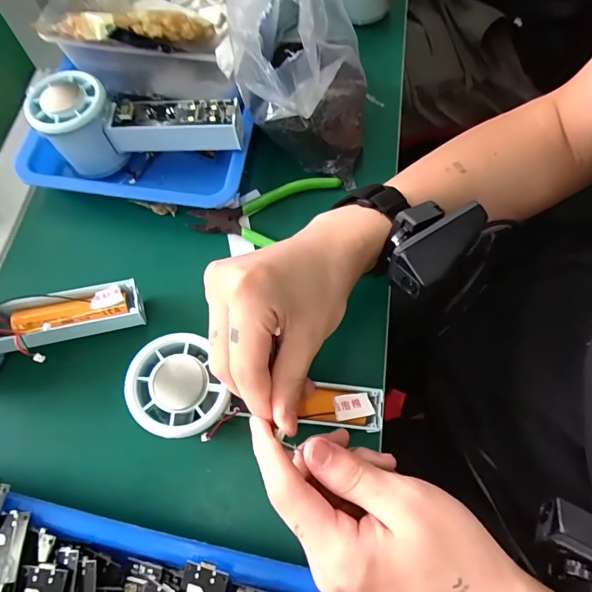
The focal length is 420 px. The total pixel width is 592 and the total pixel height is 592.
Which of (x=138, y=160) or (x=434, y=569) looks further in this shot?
(x=138, y=160)

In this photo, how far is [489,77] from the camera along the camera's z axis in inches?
24.52

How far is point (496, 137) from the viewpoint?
320 mm

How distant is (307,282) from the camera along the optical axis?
22.8 cm

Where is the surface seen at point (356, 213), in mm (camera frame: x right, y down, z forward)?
(40, -55, 280)

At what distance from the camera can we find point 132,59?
1.112ft

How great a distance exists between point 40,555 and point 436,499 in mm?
211

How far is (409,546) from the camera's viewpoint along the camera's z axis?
0.19 metres

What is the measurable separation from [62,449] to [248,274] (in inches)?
7.30

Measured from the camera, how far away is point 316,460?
210 millimetres

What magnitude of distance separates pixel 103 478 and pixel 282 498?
14.2 centimetres

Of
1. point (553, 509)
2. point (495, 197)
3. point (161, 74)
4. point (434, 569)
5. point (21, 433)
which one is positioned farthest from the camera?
point (161, 74)

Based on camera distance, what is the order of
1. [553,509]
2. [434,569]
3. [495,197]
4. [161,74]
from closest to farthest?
[434,569] < [553,509] < [495,197] < [161,74]

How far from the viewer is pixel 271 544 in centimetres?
26.0

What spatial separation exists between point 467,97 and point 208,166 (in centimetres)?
48.3

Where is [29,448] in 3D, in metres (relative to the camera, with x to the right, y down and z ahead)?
(-0.173, 0.099, 0.277)

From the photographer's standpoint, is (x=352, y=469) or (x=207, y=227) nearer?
(x=352, y=469)

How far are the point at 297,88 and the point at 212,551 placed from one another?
0.30 meters

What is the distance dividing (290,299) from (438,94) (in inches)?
21.77

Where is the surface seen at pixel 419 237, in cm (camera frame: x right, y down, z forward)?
(7.2, -3.4, 24.8)

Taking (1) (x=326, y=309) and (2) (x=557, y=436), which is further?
(2) (x=557, y=436)

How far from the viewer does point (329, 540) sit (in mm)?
192

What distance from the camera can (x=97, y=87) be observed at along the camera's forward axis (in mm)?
315
